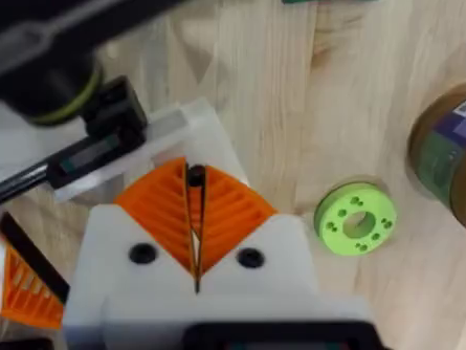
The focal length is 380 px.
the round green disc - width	8 centimetres
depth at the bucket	35 centimetres
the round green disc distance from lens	44 centimetres
